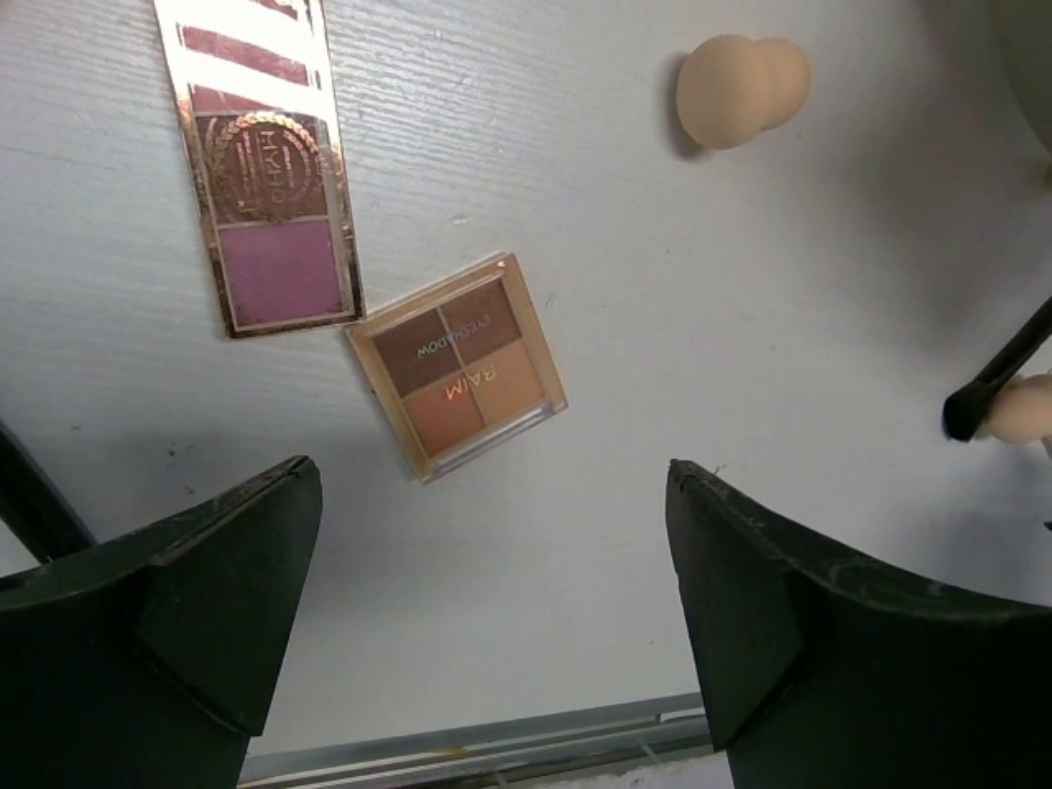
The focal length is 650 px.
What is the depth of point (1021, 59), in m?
0.290
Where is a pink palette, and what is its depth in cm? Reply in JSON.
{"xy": [250, 69], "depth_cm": 19.5}
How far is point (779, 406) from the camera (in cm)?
32.6
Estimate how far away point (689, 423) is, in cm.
30.5
